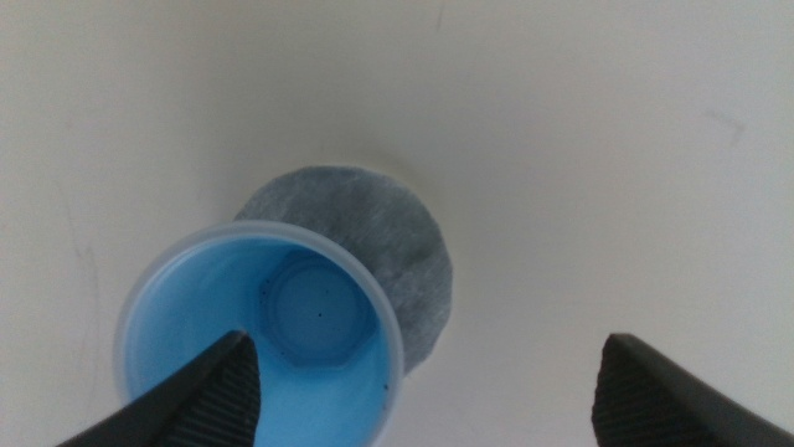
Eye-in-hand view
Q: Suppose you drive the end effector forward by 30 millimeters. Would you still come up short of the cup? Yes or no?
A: yes
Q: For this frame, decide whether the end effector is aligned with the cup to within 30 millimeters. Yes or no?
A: no
